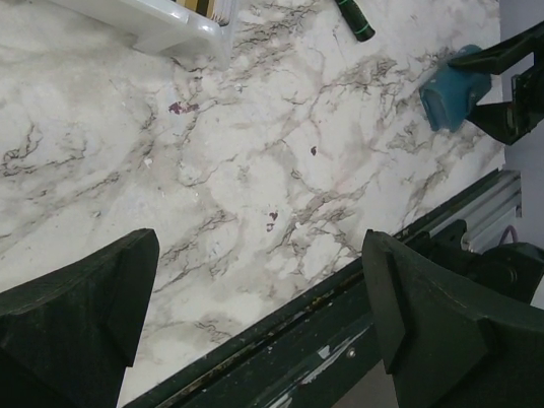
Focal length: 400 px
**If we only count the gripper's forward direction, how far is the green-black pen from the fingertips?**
Still 12.4 inches.

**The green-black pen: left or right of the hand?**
Right!

